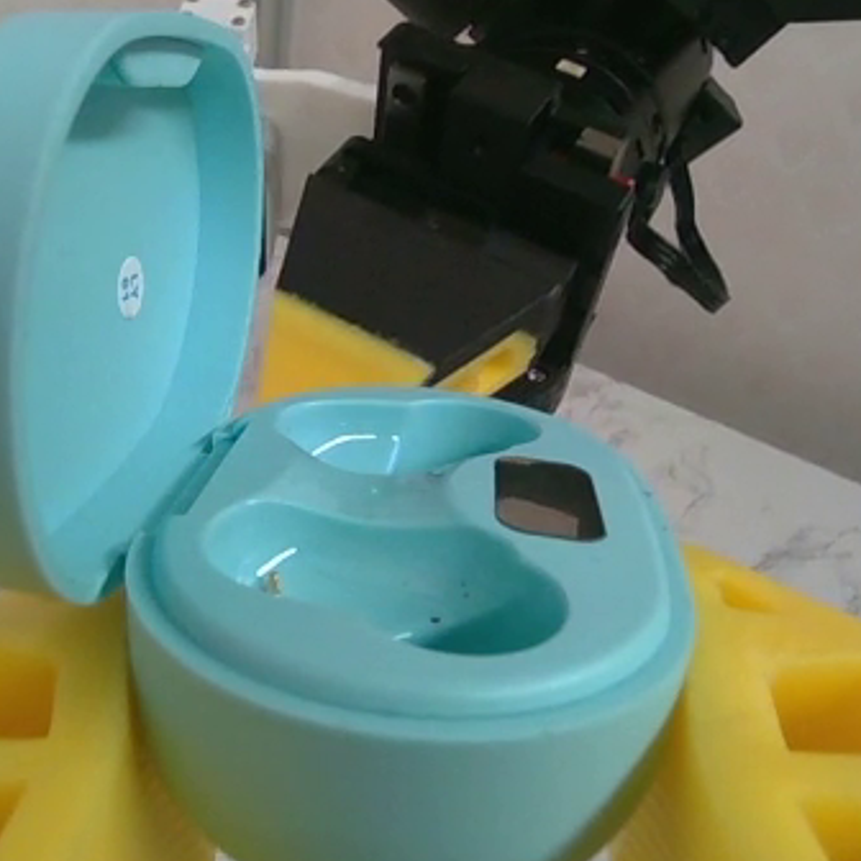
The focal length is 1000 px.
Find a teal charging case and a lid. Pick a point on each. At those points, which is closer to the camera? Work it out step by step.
Teal charging case: pixel (408, 685), depth ≈ 5.3 cm
Lid: pixel (75, 326), depth ≈ 7.8 cm
Depths: 5.3 < 7.8
Answer: teal charging case
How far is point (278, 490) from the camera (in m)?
0.077
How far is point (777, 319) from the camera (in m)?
0.733
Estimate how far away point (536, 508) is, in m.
0.077
